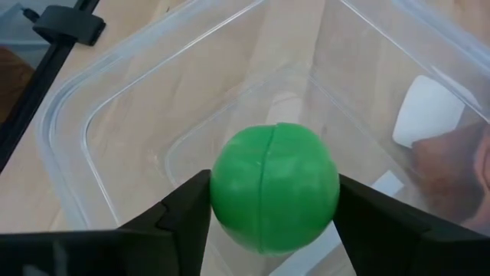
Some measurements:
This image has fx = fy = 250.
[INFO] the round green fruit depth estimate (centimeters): 7.7
